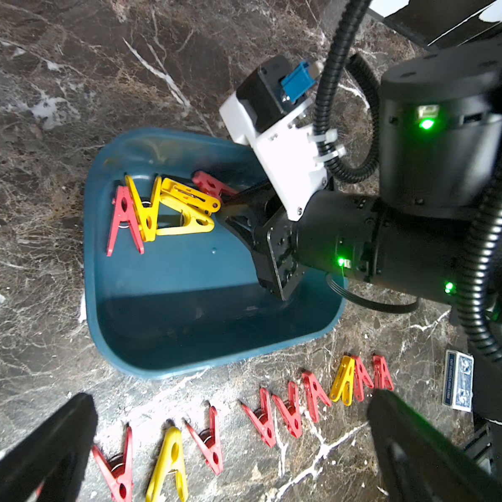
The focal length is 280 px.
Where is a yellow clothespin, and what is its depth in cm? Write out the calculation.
Location: (343, 384)
Edge pixels: (341, 397), (351, 357)
Apparent size = √((351 - 341)² + (397 - 357)²) = 41 px
Real size ≈ 5.3 cm
Depth = focal length · real size / apparent size = 280 · 5.3 / 41 = 36.2 cm
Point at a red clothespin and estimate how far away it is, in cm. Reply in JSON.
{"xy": [123, 203], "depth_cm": 24.1}
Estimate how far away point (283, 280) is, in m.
0.214
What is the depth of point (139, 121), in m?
0.263
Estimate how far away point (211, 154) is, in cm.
24.0
